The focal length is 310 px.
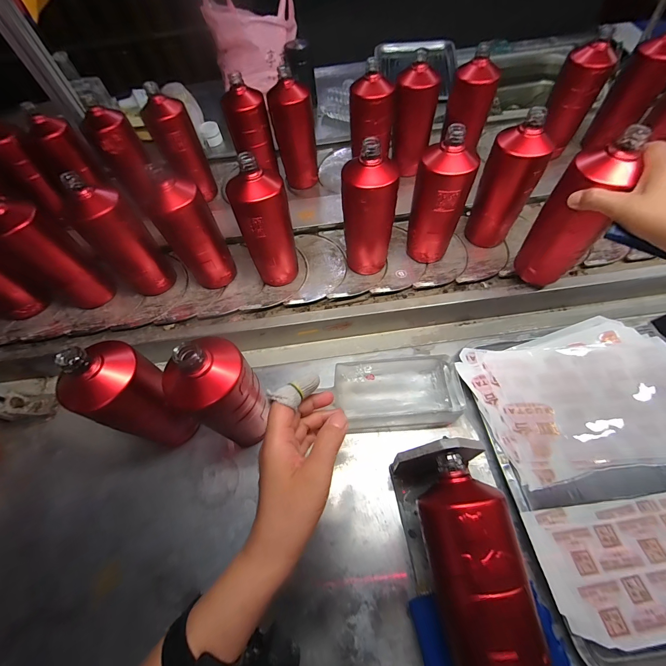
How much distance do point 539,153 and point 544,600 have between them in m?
0.56

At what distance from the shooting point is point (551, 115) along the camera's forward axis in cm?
63.9

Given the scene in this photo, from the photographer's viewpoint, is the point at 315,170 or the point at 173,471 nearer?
the point at 173,471

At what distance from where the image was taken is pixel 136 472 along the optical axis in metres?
0.44

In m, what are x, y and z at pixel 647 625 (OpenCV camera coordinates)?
(0.328, 0.306, 0.320)

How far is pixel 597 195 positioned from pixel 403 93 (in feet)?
1.34

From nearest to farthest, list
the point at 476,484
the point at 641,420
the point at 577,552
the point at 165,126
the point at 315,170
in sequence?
1. the point at 476,484
2. the point at 577,552
3. the point at 641,420
4. the point at 165,126
5. the point at 315,170

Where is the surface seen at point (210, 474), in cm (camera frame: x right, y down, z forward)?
(-17.1, 19.8, 42.9)

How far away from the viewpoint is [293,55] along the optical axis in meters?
0.85

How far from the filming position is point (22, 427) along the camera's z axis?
1.614ft

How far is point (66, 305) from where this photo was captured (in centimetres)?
57.3

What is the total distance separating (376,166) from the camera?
41.8 cm

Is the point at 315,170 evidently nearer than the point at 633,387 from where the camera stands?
No

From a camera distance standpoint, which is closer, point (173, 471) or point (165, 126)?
point (173, 471)

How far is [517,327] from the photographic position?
56.6 cm

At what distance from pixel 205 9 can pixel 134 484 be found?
3.677 ft

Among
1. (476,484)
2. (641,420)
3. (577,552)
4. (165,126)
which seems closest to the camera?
(476,484)

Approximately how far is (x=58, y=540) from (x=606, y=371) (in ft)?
2.62

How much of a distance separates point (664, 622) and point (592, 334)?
13.93 inches

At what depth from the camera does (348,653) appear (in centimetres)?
32.7

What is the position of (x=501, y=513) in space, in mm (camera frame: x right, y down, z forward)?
(155, 166, 282)

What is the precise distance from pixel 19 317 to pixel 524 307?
918 mm

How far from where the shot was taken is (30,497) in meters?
0.44
